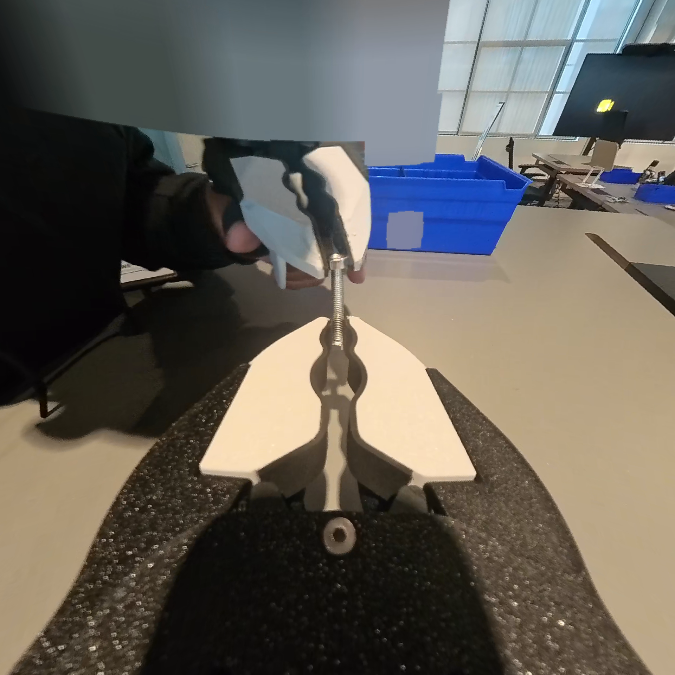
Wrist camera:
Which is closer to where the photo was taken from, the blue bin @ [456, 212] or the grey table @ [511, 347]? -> the grey table
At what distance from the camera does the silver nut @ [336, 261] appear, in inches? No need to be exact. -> 5 inches
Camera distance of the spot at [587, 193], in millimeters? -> 2585 millimeters
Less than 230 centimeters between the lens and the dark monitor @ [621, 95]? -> nope
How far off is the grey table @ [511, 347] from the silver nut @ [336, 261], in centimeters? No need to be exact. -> 22 centimeters
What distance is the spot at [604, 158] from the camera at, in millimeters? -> 2643 millimeters
